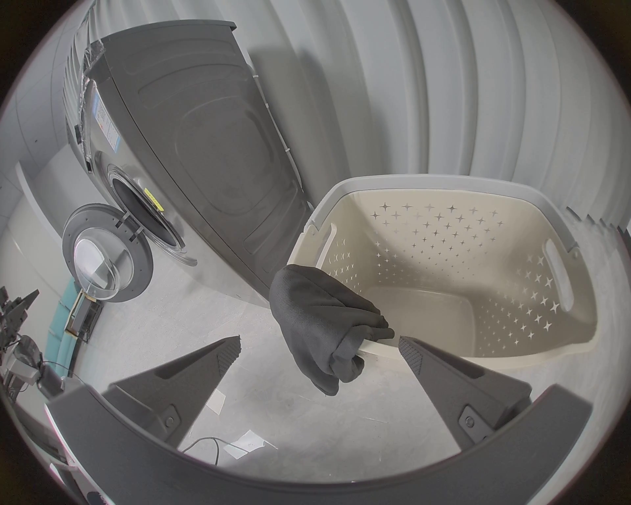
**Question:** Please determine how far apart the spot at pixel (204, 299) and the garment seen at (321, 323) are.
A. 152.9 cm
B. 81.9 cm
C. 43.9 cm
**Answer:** B.

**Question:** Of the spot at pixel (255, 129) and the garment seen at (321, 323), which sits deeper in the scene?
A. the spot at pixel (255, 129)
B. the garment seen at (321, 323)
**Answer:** A.

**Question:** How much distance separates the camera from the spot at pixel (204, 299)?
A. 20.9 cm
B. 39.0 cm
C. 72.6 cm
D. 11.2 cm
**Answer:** C.

